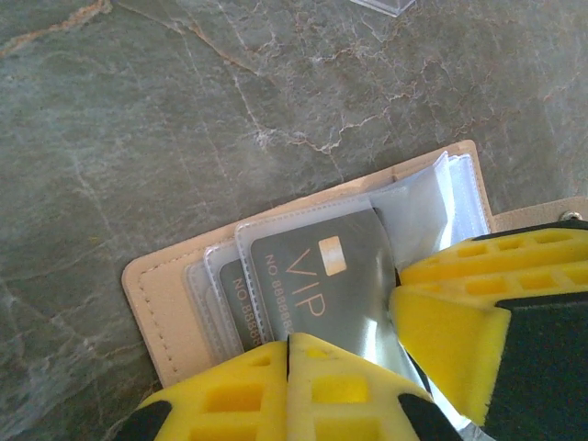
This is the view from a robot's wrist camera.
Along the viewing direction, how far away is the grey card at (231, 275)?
0.09 m.
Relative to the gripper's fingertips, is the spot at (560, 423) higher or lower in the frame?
Lower.
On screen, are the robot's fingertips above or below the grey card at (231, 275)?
Below.
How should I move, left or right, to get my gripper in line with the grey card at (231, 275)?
Left.
